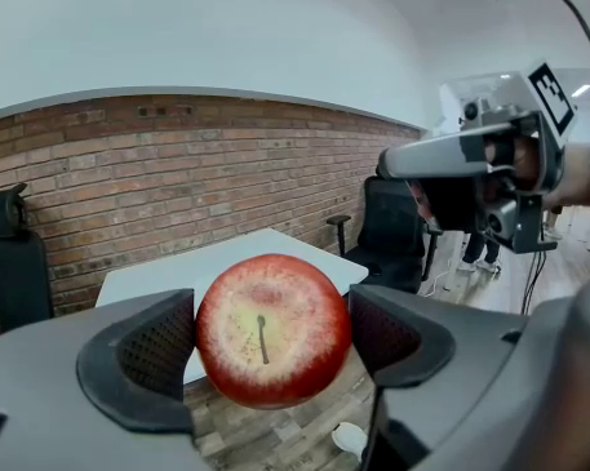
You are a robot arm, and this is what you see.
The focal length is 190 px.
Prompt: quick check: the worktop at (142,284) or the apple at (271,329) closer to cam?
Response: The apple is nearer.

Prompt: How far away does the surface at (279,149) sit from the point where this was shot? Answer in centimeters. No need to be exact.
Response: 95 centimeters from the camera.

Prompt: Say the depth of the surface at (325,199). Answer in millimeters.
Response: Its depth is about 1267 millimeters.

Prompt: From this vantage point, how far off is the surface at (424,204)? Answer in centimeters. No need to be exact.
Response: The depth is 17 centimeters.

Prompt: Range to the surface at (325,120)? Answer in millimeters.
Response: Somewhere near 1116 millimeters.

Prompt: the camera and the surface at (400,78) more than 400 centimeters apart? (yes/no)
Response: No.

